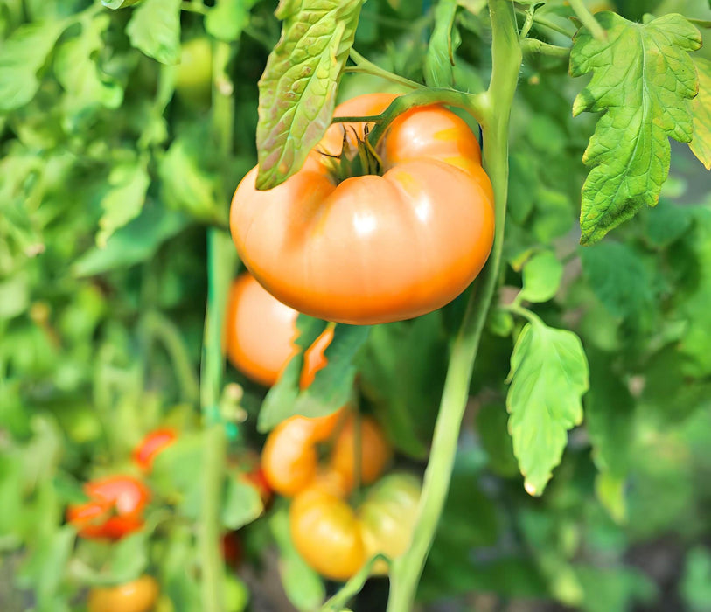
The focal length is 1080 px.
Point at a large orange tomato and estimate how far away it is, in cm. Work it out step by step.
Position in the image: (372, 222)
Endpoints: (248, 267), (487, 177)
Span in pixels = √((487 − 248)² + (267 − 177)²) = 255 px
True span ≈ 10.1 cm
Depth = focal length × true span / span in pixels = 1080 × 10.1 / 255 = 42.8 cm
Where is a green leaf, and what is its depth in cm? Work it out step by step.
Position in the image: (631, 113)
Endpoints: (602, 237), (649, 22)
Span in pixels = √((649 − 602)² + (237 − 22)²) = 220 px
True span ≈ 8.6 cm
Depth = focal length × true span / span in pixels = 1080 × 8.6 / 220 = 42.2 cm
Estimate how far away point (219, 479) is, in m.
0.63
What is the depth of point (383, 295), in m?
0.43
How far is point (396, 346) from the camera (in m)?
0.62
